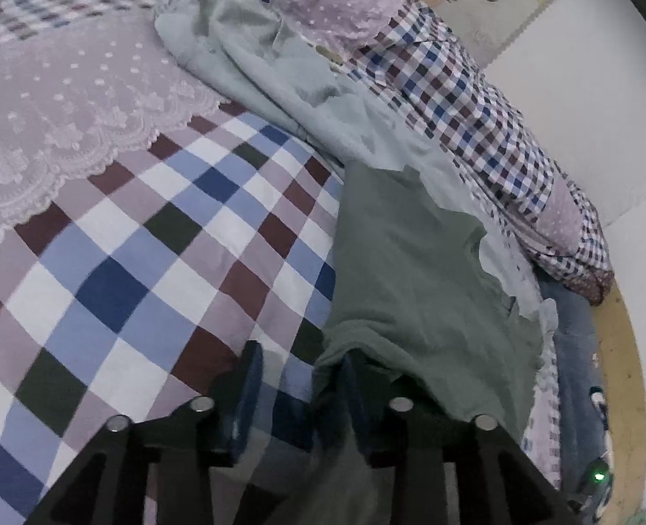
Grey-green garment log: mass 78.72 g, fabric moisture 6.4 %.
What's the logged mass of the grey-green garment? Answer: The grey-green garment's logged mass is 78.72 g.
Depth order question: does the dark green garment at (416, 280) come after the surface at (475, 250) going away from the camera? Write 1 for yes and 0 for no. Answer: 0
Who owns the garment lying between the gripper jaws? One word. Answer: Unknown
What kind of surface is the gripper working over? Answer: A bed with checked bedding
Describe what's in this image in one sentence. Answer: Two black grippers reach over a bed with a multicolored checked cover, where a grey-green garment lies beside a pale grey cloth and rumpled checked bedding with lace trim.
Of the surface at (273, 243) and the surface at (340, 498), which one is farther from the camera? Answer: the surface at (273, 243)
